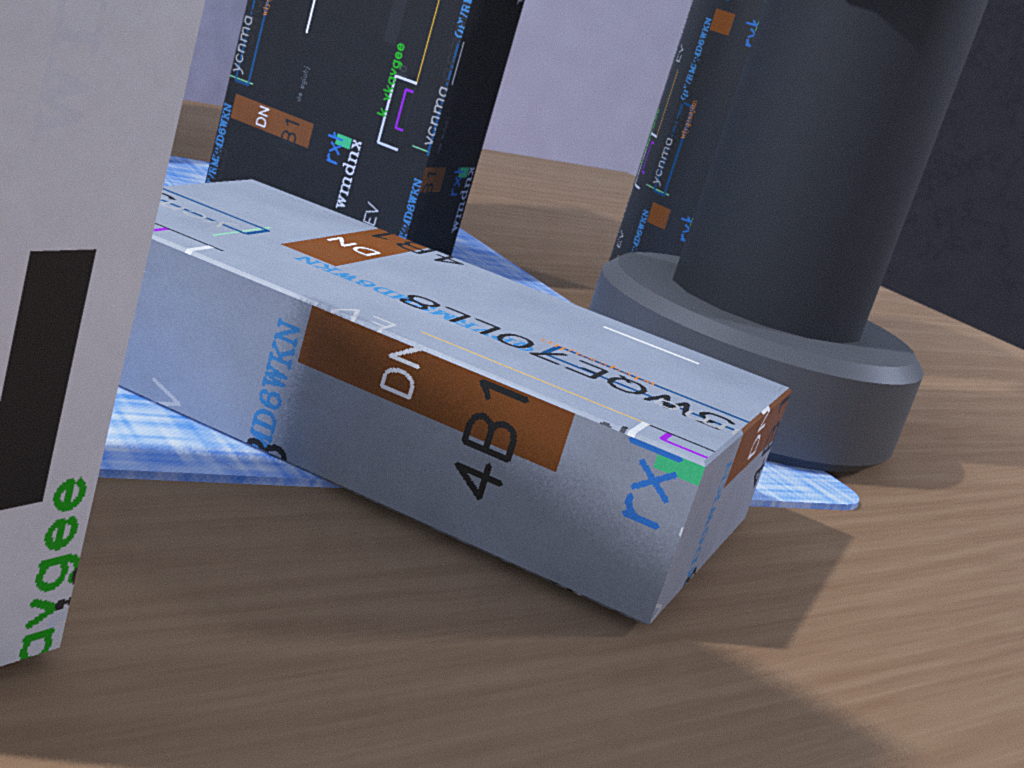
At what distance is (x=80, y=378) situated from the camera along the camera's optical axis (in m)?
0.208

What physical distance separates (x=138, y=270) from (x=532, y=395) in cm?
10.9

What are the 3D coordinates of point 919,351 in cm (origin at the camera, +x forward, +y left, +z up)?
(67.4, -18.8, 1.5)

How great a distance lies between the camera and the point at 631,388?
0.324 metres

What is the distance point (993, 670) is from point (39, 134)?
9.80 inches

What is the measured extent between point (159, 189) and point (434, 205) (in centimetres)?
31.8

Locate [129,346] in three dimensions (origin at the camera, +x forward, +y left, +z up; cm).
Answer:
(33.6, 8.8, 0.9)

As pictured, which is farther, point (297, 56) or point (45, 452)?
point (297, 56)

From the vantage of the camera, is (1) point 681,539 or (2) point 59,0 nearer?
(2) point 59,0

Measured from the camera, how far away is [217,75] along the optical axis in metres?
3.909

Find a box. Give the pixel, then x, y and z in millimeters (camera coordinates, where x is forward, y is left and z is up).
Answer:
(449, 392), at (307, 13, -2)

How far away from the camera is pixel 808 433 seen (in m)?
0.429

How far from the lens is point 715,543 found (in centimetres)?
34.4

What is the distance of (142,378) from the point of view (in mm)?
336

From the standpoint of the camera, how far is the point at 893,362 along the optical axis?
1.465 ft

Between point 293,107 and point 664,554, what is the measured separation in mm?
289

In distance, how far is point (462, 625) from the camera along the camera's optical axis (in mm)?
281

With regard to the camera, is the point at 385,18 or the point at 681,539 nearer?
the point at 681,539
